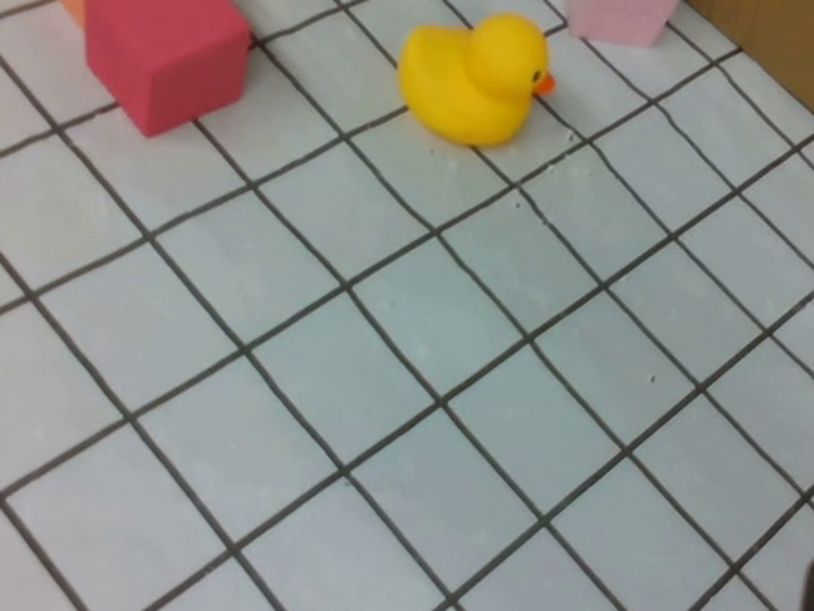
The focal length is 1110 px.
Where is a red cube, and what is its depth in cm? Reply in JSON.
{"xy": [171, 39], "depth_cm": 34.0}
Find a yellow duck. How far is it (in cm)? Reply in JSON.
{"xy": [471, 81], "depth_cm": 38.0}
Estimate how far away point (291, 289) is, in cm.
34.7
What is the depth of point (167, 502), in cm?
30.3
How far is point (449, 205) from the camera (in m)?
0.381
